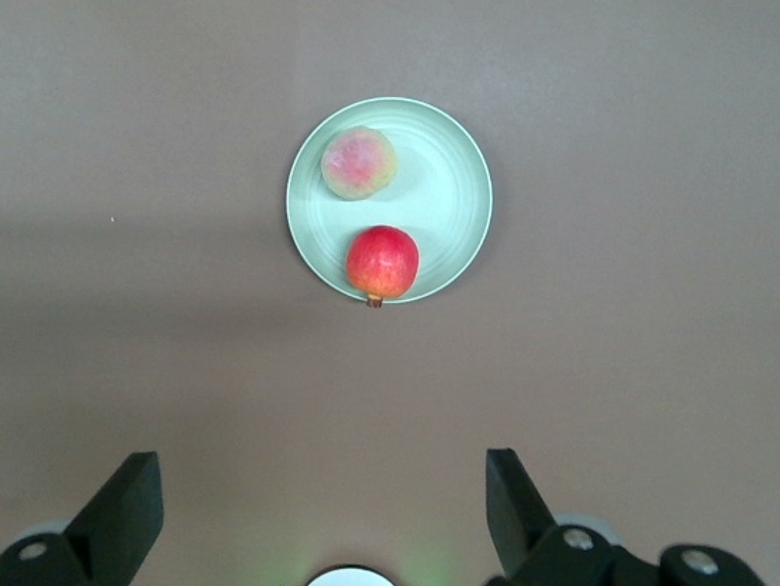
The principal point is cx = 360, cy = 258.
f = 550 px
Please provide the camera-relative position of the pomegranate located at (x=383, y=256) as an (x, y, z) triple in millimetres, using the convention x right, y down, z forward. 23, -2, 565
